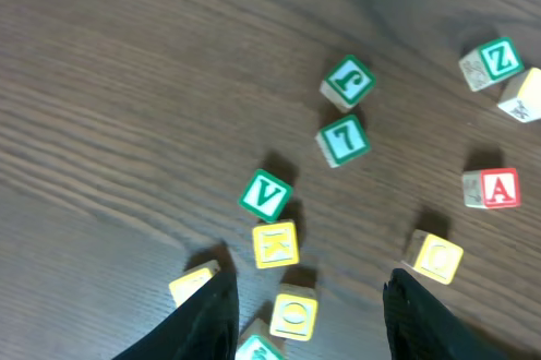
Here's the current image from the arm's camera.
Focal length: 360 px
Question: If we keep only the pixel columns to the right of the yellow-edged block @ (276, 249)'s center, is the yellow block @ (439, 260)'s center kept? Format: JSON
Answer: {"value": "yes"}

Question: Viewing this photo upside down, on which side of the yellow-edged block @ (276, 249) does the yellow block @ (439, 260) appear: left or right? Format: JSON
Answer: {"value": "left"}

